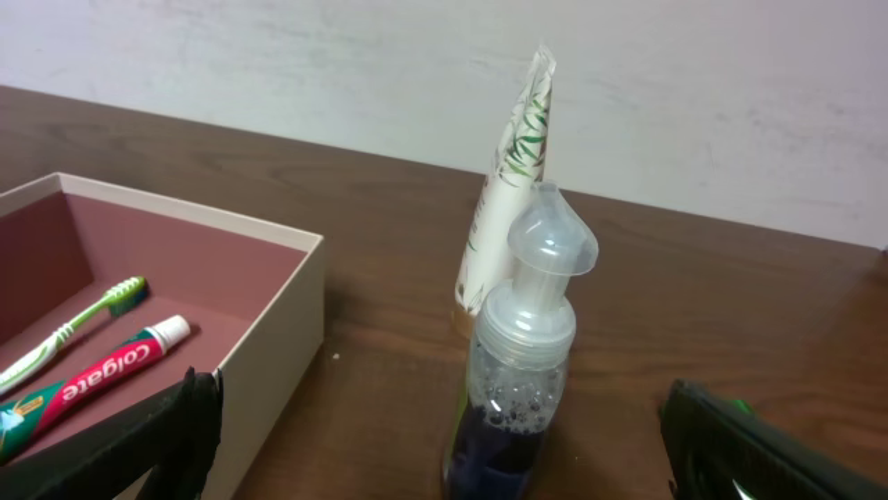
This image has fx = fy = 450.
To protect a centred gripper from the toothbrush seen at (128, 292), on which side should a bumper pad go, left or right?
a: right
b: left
b: left
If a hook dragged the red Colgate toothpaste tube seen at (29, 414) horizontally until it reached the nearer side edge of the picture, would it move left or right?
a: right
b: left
b: left
